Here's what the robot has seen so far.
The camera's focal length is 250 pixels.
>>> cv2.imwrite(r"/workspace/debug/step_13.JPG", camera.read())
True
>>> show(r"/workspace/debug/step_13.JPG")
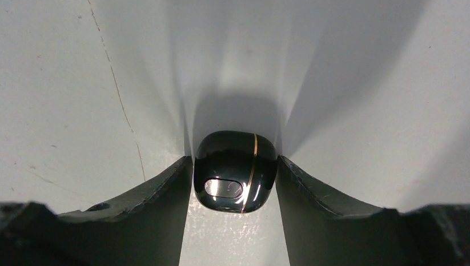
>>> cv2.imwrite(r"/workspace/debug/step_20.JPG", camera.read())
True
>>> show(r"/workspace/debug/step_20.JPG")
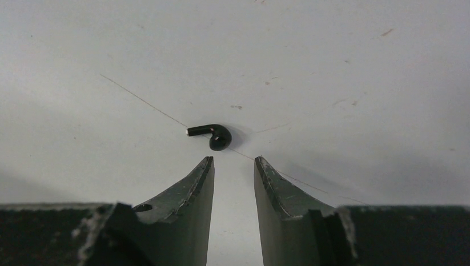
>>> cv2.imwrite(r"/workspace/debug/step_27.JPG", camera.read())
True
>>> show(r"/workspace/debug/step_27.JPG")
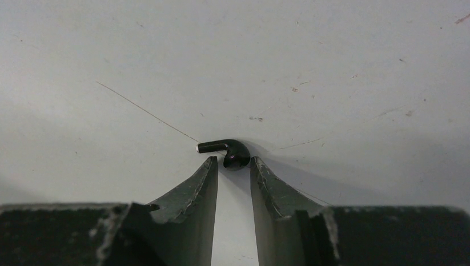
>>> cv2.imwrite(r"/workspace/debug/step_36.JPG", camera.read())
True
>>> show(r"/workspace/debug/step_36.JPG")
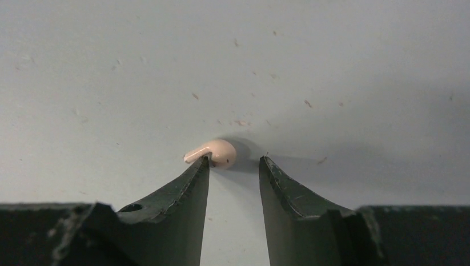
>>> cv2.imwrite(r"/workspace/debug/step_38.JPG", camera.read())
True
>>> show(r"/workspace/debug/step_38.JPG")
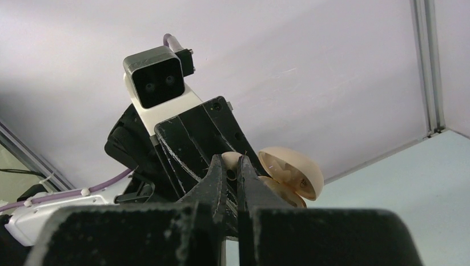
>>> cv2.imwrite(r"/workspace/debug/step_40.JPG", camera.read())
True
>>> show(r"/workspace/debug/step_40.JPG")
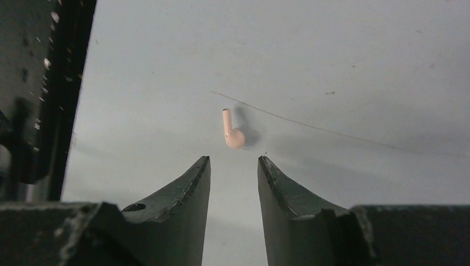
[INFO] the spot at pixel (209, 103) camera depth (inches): 7.5
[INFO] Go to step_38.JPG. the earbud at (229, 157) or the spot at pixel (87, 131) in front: earbud at (229, 157)
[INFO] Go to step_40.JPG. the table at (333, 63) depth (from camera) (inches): 7.4
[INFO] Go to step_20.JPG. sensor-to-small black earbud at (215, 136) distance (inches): 6.8
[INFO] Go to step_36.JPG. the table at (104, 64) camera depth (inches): 5.2
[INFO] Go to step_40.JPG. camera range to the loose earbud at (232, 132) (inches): 7.6
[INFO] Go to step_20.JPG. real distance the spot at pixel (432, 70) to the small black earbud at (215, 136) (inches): 6.2
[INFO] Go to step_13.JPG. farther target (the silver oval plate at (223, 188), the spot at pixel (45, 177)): spot at pixel (45, 177)
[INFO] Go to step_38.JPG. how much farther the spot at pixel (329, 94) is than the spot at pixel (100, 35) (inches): 4.3
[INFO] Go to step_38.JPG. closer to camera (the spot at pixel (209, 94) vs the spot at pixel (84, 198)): spot at pixel (84, 198)
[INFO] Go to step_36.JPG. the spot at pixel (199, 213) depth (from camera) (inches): 4.2
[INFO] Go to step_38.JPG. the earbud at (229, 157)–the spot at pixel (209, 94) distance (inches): 19.9
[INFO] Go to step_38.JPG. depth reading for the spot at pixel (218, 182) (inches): 3.9
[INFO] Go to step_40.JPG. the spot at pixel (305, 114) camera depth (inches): 7.8
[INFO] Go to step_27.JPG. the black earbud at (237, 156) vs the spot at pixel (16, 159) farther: spot at pixel (16, 159)
